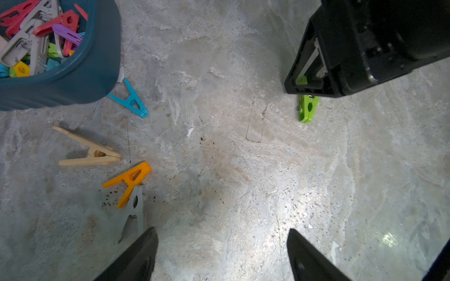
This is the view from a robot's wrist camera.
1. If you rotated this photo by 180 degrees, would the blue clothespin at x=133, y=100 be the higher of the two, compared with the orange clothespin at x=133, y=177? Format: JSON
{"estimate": "no"}
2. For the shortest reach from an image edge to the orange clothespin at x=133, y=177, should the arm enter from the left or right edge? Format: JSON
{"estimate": "left"}
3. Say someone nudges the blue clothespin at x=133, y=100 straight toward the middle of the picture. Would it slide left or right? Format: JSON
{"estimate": "right"}
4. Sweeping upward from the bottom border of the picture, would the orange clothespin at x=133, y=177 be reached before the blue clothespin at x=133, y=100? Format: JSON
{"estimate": "yes"}
